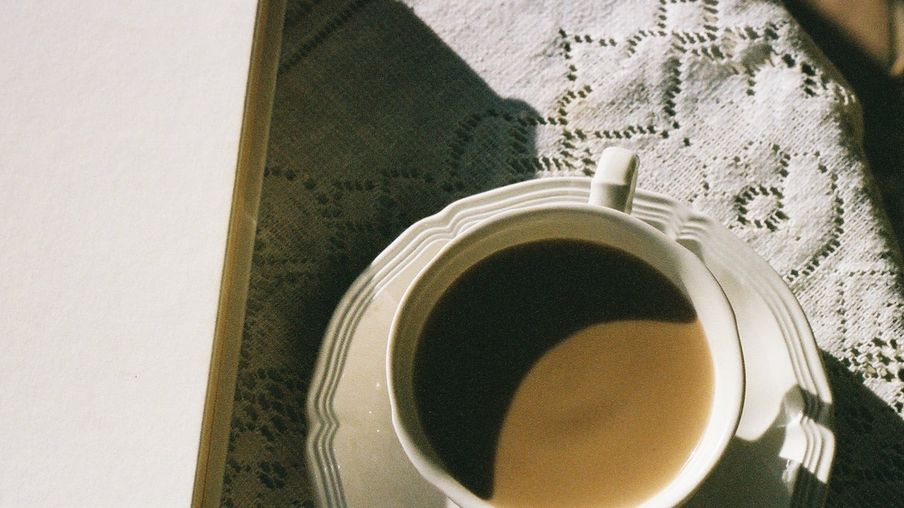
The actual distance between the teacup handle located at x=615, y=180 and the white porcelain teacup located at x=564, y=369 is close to 6 centimeters.
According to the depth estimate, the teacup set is 31 centimeters from the camera.
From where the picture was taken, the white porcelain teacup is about 31 centimeters away.
